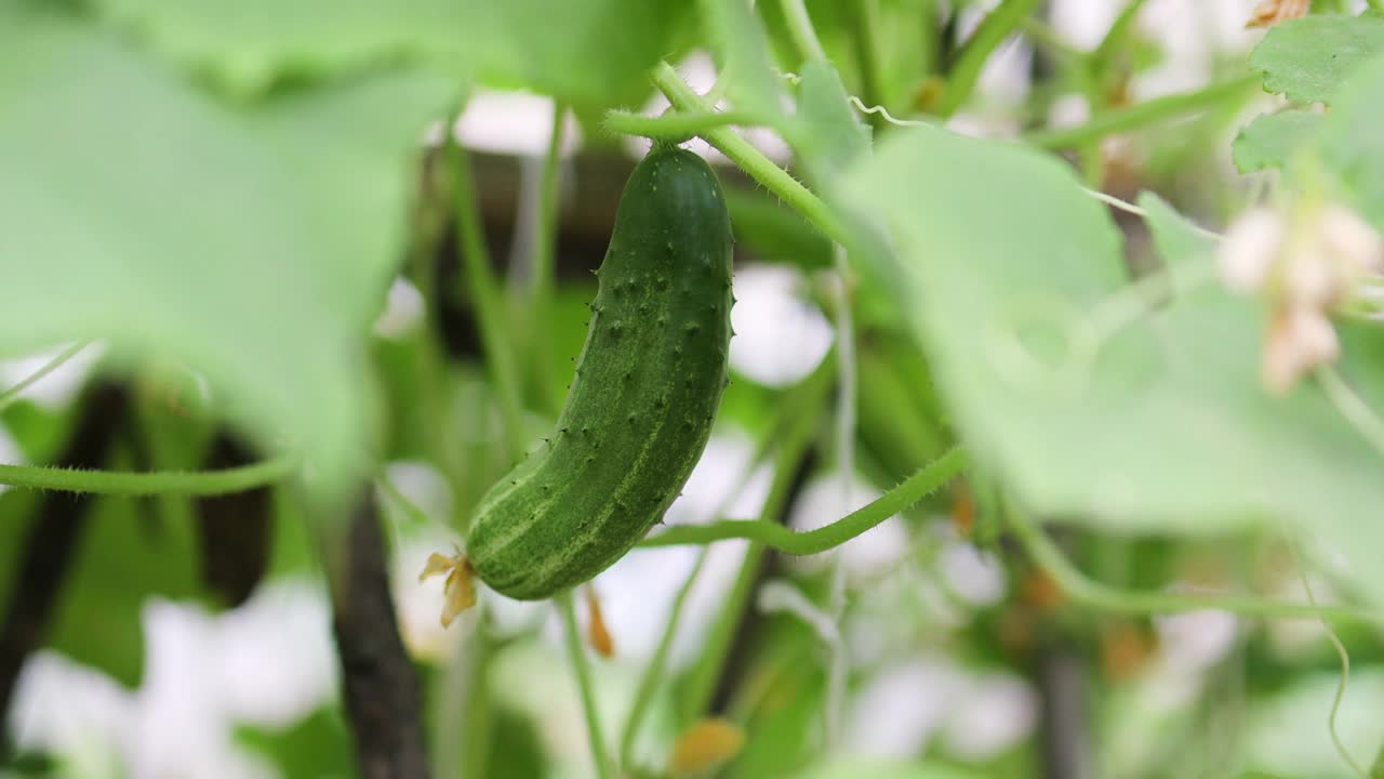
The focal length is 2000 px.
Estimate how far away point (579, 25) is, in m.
0.338
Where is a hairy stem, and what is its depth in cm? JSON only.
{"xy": [825, 532], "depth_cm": 42.4}
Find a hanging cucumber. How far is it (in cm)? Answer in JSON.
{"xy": [624, 393], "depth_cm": 44.4}
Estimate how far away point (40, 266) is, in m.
0.282
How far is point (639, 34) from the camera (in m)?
0.347
